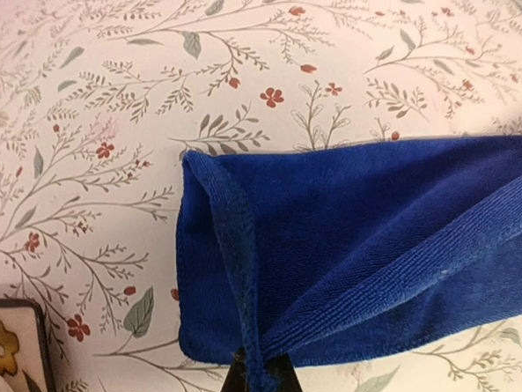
tool tip to the towel at x=305, y=273 - 8 centimetres.
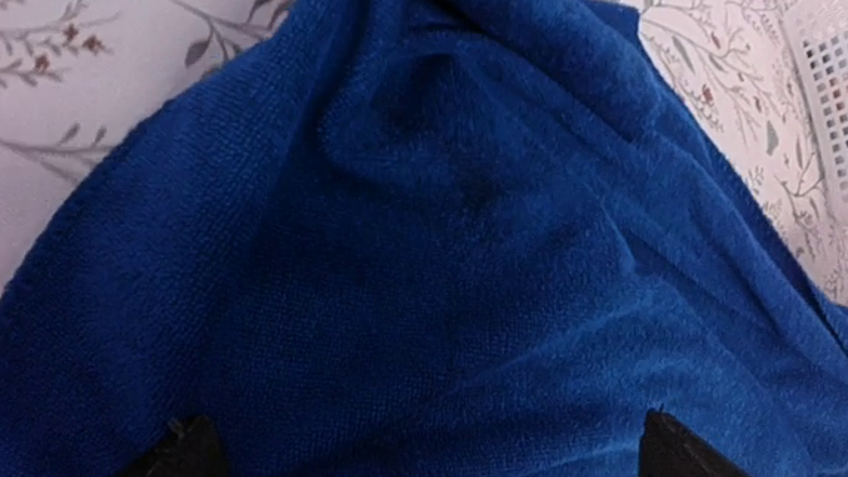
tool tip to the cloth at x=435, y=240 - 5 centimetres.
